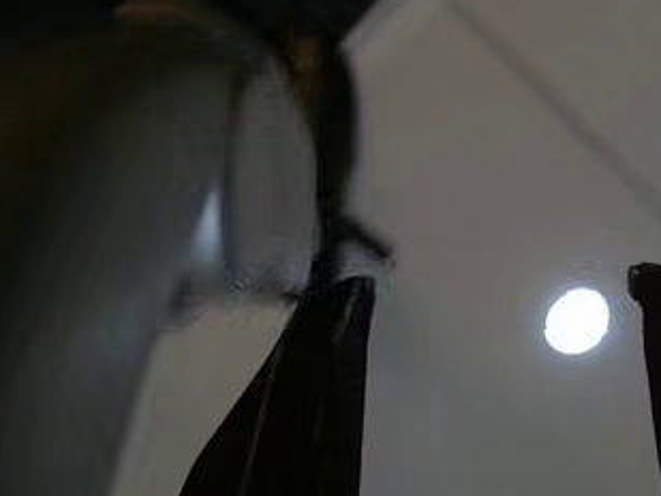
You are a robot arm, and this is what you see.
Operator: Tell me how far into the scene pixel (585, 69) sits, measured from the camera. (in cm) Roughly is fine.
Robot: Looks like 61cm.
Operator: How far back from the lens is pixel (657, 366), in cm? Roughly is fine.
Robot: It's roughly 10cm from the lens.
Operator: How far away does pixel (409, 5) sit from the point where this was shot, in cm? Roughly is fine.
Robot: Somewhere near 62cm.
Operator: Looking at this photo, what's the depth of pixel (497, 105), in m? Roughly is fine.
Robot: It's roughly 0.63m from the lens.
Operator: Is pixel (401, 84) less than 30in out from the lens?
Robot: Yes.
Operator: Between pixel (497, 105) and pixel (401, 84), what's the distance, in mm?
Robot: Approximately 74mm.
